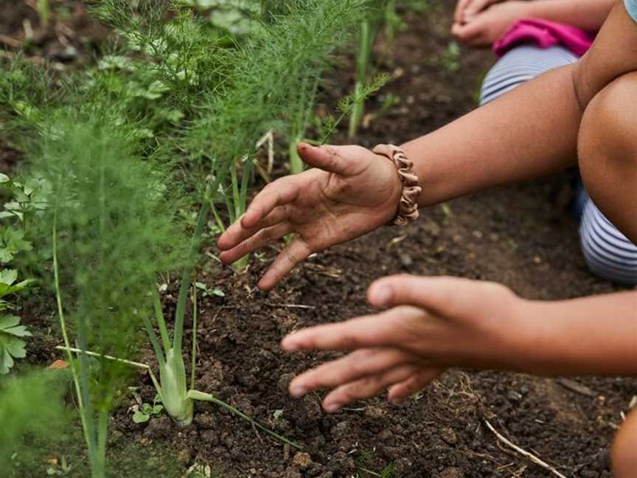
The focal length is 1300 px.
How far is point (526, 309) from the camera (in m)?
0.866
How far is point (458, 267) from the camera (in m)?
1.406
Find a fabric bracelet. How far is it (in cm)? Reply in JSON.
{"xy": [407, 183], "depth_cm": 111.0}
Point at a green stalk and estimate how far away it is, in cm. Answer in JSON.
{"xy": [175, 353], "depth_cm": 102.5}
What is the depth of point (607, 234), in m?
1.353
